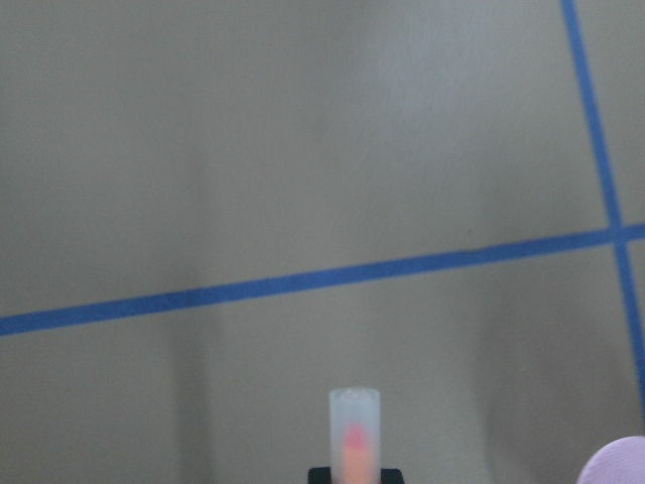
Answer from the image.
Which is nearer to us in this shot, pixel 40,449 or pixel 146,33?
Answer: Comparing how far pixel 40,449 and pixel 146,33 are from the camera, the nearer is pixel 40,449.
Camera distance of pixel 255,97? Answer in centimeters.
Answer: The scene depth at pixel 255,97 is 31.5 centimeters.
What's the spatial distance between pixel 40,449 and pixel 633,355? Answer in centimeters.
Answer: distance from pixel 40,449 to pixel 633,355 is roughly 38.7 centimeters
What distance separates pixel 146,33 from pixel 321,203? Answer in centimeters.
Answer: Straight-line distance, pixel 146,33 to pixel 321,203: 16.2 centimeters.
What distance is pixel 633,355 from the camera at? Answer in centimeters.
Answer: In this image, the depth of pixel 633,355 is roughly 32.5 centimeters.
In this picture, how far from the camera is pixel 321,203? Answer in centimeters.
Answer: The estimated depth of pixel 321,203 from the camera is 31.1 centimeters.
